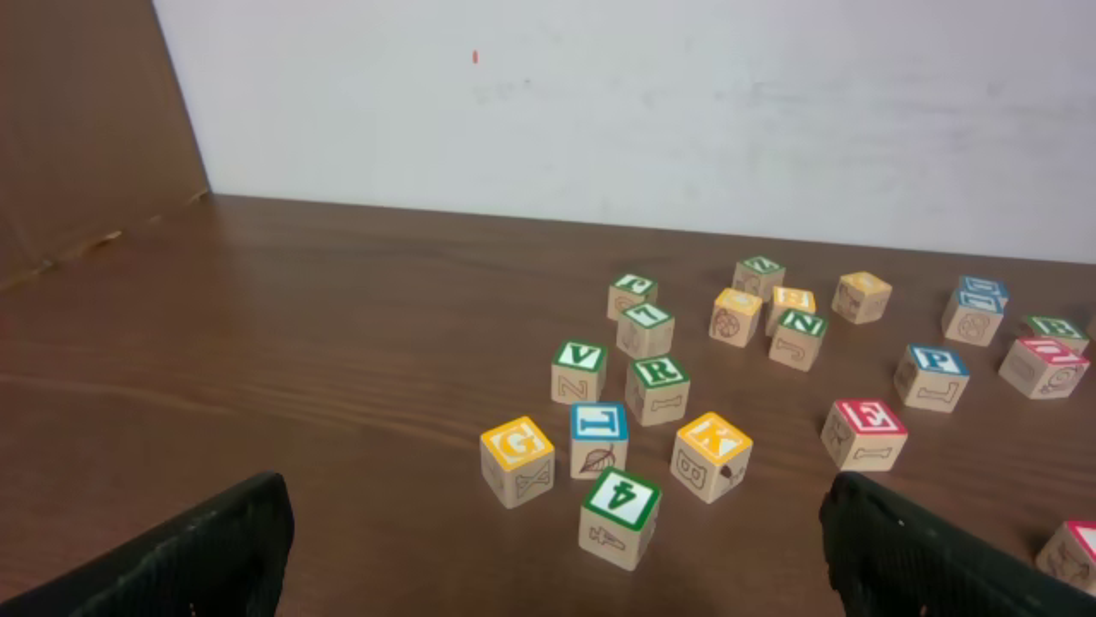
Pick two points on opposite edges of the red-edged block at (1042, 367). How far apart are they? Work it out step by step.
Actual size ≈ 4.2 cm
Edges: (1024, 395), (1059, 343)
Size in the image = √((1059 - 1024)² + (395 - 343)²) = 63 px
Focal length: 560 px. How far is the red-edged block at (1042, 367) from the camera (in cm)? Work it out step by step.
Distance = focal length × actual size / size in the image = 560 × 4.2 / 63 = 37.3 cm
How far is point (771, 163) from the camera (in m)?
0.564
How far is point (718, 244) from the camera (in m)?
0.583
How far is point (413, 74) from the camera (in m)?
0.581
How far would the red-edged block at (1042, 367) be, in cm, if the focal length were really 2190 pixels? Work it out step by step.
Distance = focal length × actual size / size in the image = 2190 × 4.2 / 63 = 146.0 cm
